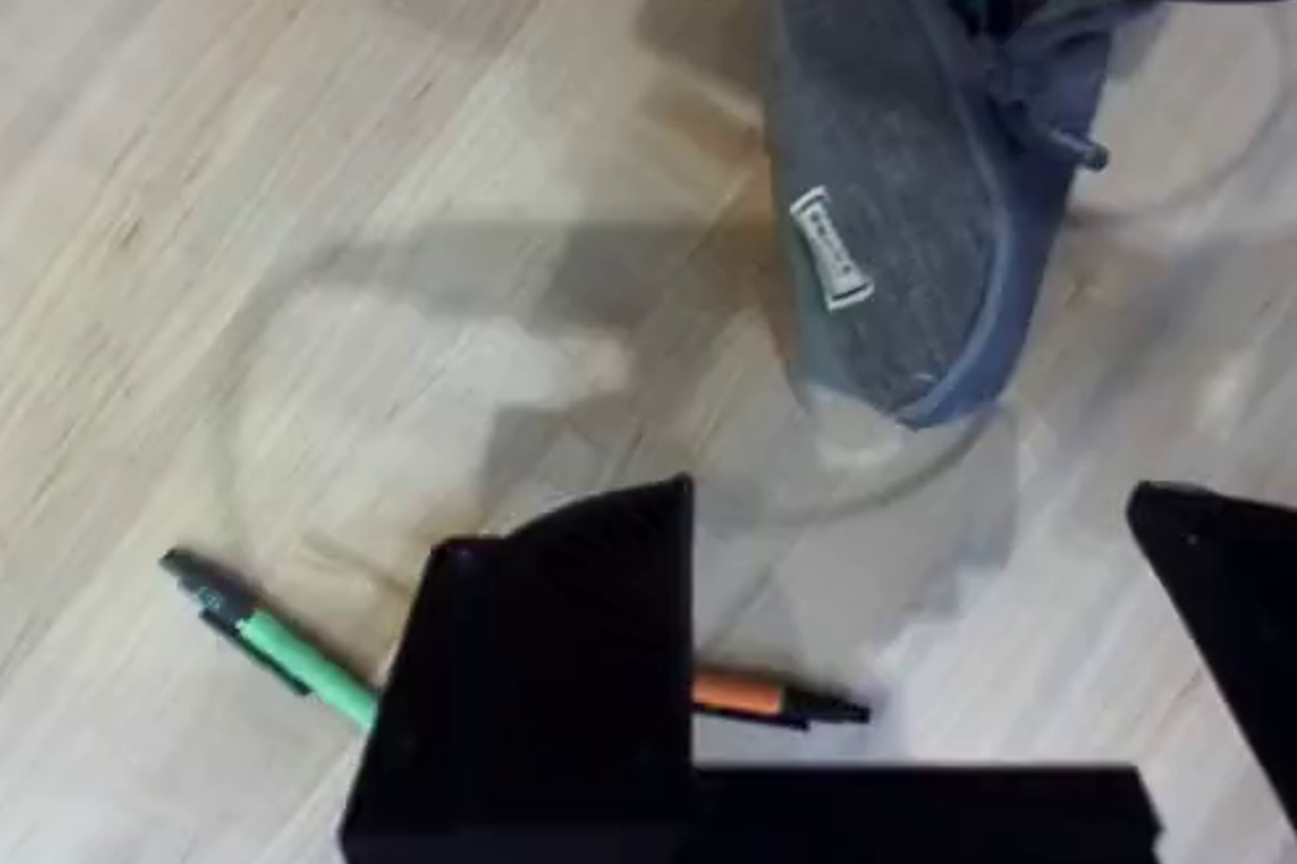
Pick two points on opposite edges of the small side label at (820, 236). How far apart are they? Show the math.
Physical span ~ 3.9 cm
Opposite edges: (800, 196), (853, 302)
Span in the image = sqrt((853 - 800)**2 + (302 - 196)**2) = 119 px
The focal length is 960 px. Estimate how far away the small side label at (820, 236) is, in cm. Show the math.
Depth = focal length * physical span / span in the image = 960 * 3.9 / 119 = 31.5 cm
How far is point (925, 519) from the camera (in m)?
0.350
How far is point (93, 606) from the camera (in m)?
0.313
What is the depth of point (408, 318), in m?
0.322
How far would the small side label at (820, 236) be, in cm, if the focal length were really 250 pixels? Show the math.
Depth = focal length * physical span / span in the image = 250 * 3.9 / 119 = 8.2 cm
